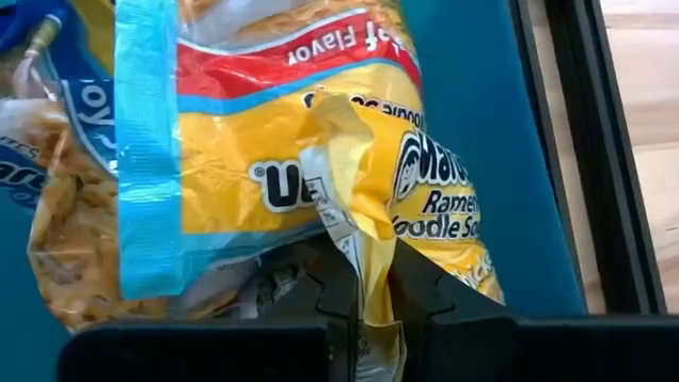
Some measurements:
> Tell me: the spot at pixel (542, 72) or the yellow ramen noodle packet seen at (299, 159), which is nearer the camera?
the yellow ramen noodle packet seen at (299, 159)
